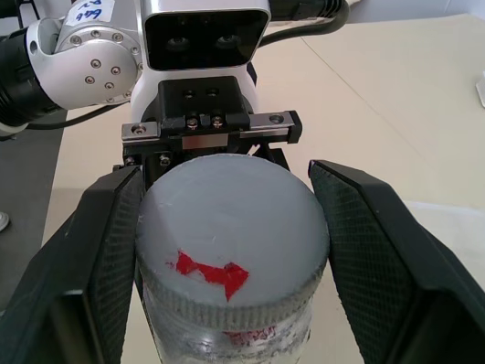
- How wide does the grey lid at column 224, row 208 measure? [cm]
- Approximately 4.4 centimetres.
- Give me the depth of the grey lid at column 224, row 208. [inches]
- Roughly 3.5 inches from the viewpoint.
